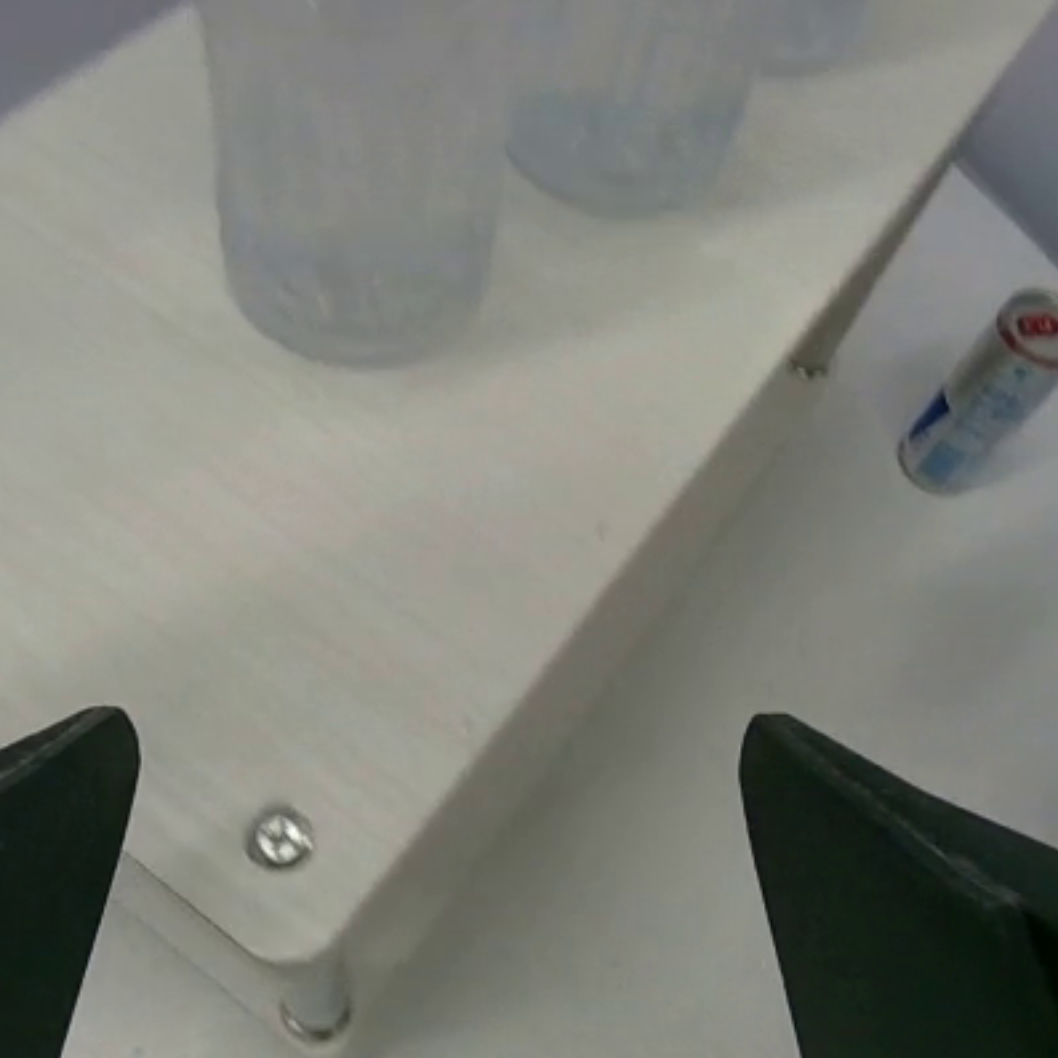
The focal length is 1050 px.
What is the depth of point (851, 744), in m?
0.593
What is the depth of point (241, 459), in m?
0.228
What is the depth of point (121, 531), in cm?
21.7
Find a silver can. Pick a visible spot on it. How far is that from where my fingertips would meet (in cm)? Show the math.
Where the fingertips would meet: pixel (437, 730), depth ≈ 14.9 cm
Silver can: pixel (1035, 342), depth ≈ 57.2 cm
Ahead = object depth - fingertip depth = 57.2 - 14.9 = 42.3 cm
Right of the fingertips ≈ 31.6 cm
Down from the fingertips ≈ -16.6 cm
Total distance = sqrt(ahead^2 + right^2 + down^2) = sqrt(42.3^2 + 31.6^2 + (-16.6)^2) = 55.3 cm
